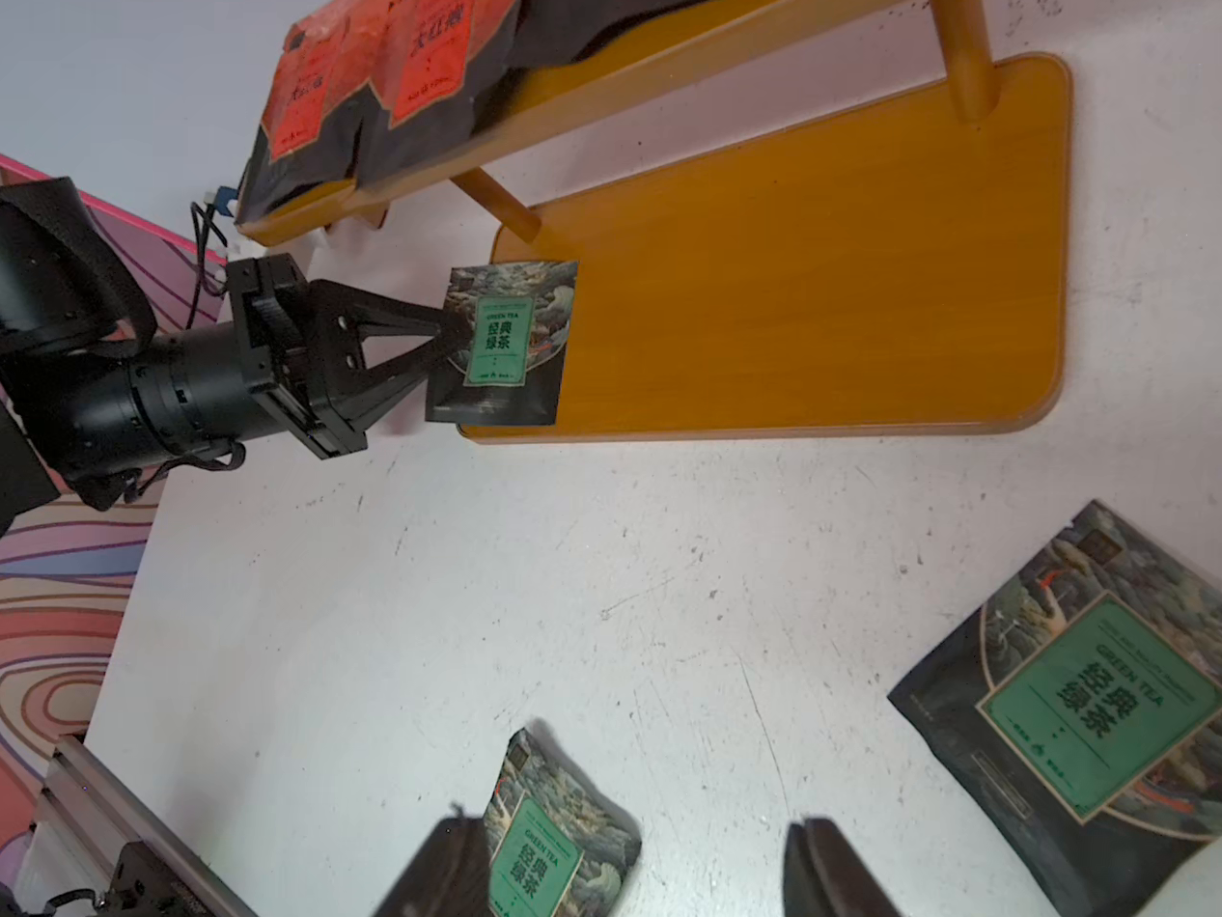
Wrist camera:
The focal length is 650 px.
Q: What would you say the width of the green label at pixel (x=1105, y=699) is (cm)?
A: 4.9
